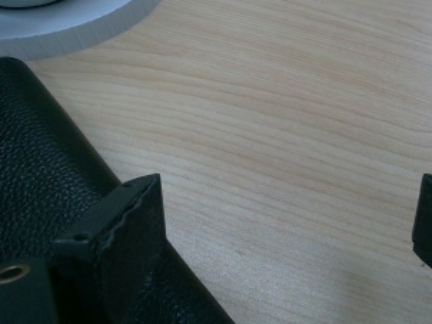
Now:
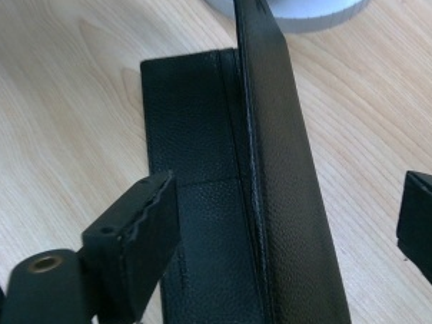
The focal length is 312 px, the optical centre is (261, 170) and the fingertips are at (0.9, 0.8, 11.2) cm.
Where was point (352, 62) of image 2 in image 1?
[165, 49]
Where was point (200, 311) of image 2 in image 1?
out of view
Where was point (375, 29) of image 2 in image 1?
[178, 14]
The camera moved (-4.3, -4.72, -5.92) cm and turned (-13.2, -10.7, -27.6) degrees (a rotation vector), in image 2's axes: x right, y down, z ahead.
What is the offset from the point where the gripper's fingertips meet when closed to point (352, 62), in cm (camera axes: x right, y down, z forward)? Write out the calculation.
Same point in image 1: (165, 49)
Lens distortion: small
Corrected for the turn = (165, 49) rotated by (13.2, 10.7, 27.6) degrees = (307, -59)
Shift in y = -59 - 62 = -121 px
Pixels from centre = -59 - 170 = -229 px
Depth = (focal length * move down - pixels from centre * move ahead) / shift = (312 * (-4.72) - (-229) * (-5.92)) / (-121) = (-1472.64 - 1355.68) / (-121) = -2828.32 / (-121) = 23.4 cm
Right of the camera = (x - centre x) * depth / focal length = (352 - 261) * 23.4 / 312 = 6.8 cm
Down from the camera = (y - centre y) * depth / focal length = (62 - 170) * 23.4 / 312 = -8.1 cm
Offset = (right, down, depth) - fingertips = (6.8, -8.1, 23.4) - (0.9, 0.8, 11.2) = (5.9, -8.9, 12.2) cm
If I closed now, would that point be between the fingertips? no
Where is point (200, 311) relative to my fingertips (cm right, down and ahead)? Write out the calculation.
Same point in image 1: out of view, so can't triangulate
Depth ≈ 16.8 cm
Right of the camera = (x - centre x) * depth / focal length = (200 - 261) * 16.8 / 312 = -3.3 cm
Down from the camera = (y - centre y) * depth / focal length = (311 - 170) * 16.8 / 312 = 7.6 cm
Offset = (right, down, depth) - fingertips = (-3.3, 7.6, 16.8) - (0.9, 0.8, 11.2) = (-4.2, 6.8, 5.6) cm
If I closed now, would that point be between the fingertips? no
